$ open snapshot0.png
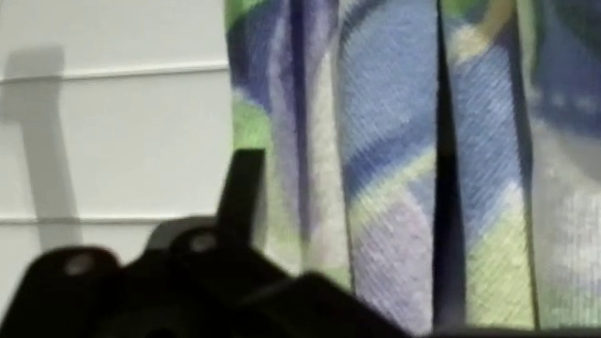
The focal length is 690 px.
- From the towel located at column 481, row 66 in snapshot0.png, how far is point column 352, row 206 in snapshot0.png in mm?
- 51mm
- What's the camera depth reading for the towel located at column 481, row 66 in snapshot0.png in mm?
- 183mm
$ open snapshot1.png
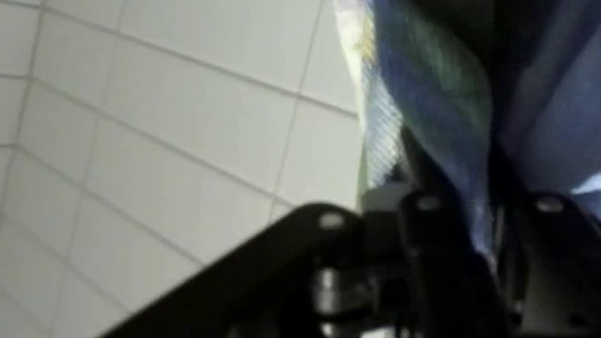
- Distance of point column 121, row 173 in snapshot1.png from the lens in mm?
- 615mm
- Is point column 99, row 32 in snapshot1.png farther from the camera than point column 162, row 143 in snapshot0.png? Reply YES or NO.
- YES
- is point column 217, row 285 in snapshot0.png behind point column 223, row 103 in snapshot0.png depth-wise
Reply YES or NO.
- NO
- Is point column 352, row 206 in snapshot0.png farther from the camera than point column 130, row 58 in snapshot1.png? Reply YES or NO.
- NO
